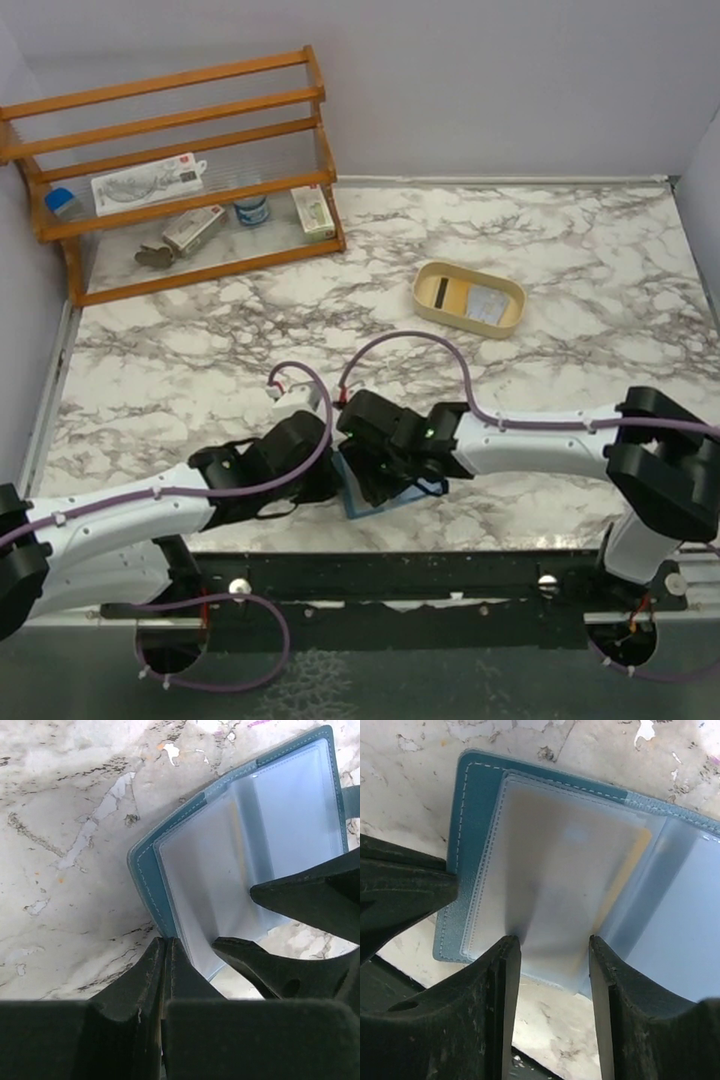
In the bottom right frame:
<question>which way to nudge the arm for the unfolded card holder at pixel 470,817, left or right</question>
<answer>left</answer>
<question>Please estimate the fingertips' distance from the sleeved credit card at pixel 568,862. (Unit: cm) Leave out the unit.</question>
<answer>4.0</answer>
